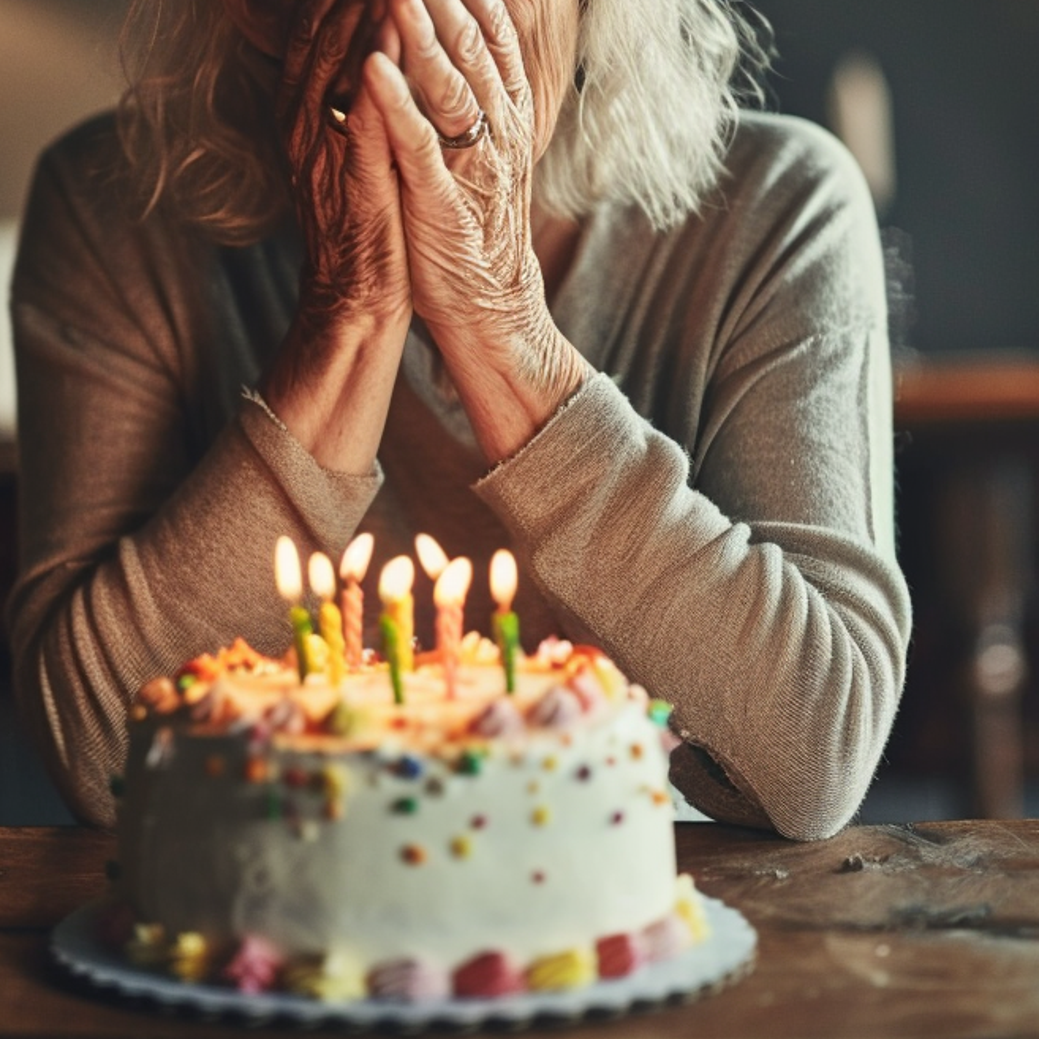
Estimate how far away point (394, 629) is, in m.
0.936
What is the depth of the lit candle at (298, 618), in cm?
93.3
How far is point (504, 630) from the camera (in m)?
0.913
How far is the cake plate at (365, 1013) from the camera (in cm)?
82.0
